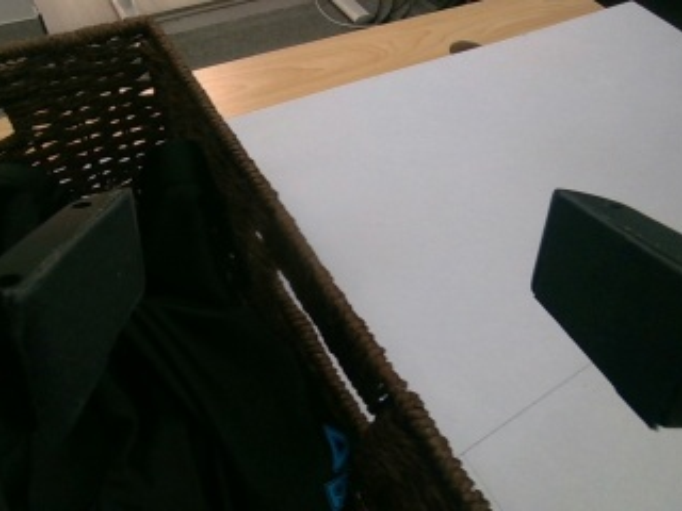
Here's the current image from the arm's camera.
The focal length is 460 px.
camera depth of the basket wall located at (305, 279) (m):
0.173
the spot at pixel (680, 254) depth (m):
0.071
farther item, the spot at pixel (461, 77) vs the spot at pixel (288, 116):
spot at pixel (461, 77)
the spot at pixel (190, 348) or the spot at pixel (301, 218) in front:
spot at pixel (190, 348)
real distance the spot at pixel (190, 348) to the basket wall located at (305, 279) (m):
0.067
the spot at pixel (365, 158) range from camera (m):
0.372
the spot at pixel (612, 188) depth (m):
0.397
